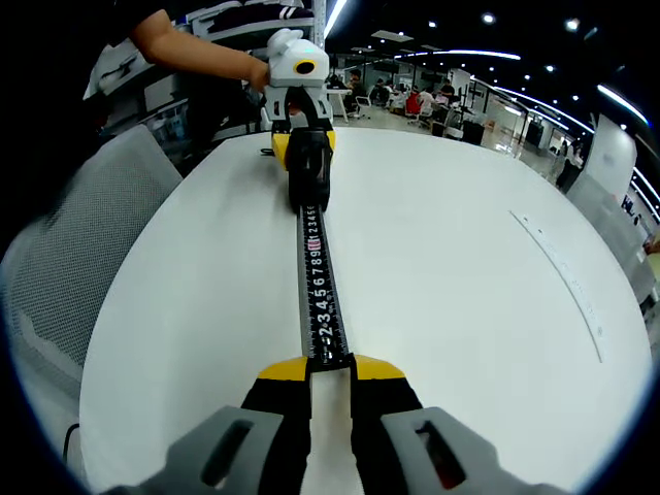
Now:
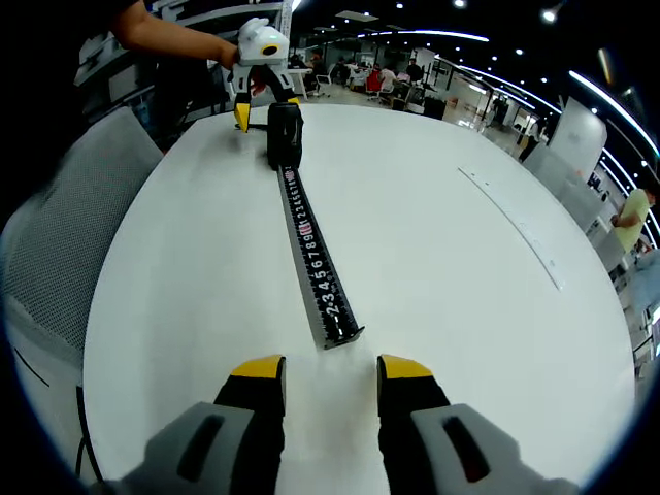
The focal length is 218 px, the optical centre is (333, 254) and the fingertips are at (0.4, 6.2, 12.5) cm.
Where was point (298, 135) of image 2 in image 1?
[325, 168]
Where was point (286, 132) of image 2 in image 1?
[309, 165]
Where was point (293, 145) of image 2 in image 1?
[318, 182]
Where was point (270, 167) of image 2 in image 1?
[292, 206]
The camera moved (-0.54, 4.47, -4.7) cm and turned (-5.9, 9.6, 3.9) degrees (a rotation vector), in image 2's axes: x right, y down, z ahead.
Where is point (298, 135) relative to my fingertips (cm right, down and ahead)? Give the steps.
Match in image 1: (325, 168)
Lens distortion: too large to triangulate
Depth ≈ 24.8 cm
Right of the camera ≈ -4.5 cm
Down from the camera ≈ -15.3 cm
Offset = (right, down, depth) - fingertips = (-4.5, -15.3, 24.8) - (0.4, 6.2, 12.5) = (-4.9, -21.5, 12.3) cm
Between the fingers? no
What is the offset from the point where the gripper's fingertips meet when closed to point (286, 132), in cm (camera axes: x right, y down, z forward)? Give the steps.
Match in image 1: (309, 165)
Lens distortion: too large to triangulate
Depth ≈ 24.0 cm
Right of the camera ≈ -6.0 cm
Down from the camera ≈ -15.4 cm
Offset = (right, down, depth) - fingertips = (-6.0, -15.4, 24.0) - (0.4, 6.2, 12.5) = (-6.4, -21.6, 11.5) cm
Between the fingers? no
